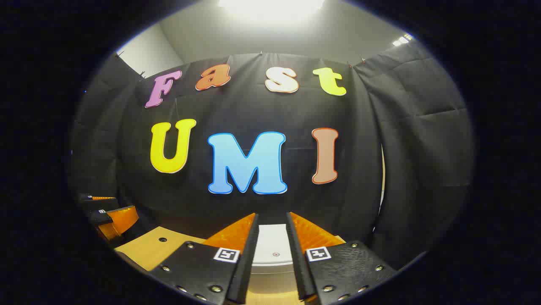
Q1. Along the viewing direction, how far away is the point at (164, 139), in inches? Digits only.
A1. 20.9

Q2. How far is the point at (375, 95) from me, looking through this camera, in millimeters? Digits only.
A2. 538

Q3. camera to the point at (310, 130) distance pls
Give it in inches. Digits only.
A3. 23.8

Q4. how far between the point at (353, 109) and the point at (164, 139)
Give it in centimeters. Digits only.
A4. 104.4

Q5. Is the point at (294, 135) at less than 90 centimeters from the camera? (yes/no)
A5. Yes.

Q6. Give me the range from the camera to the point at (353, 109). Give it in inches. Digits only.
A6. 24.5

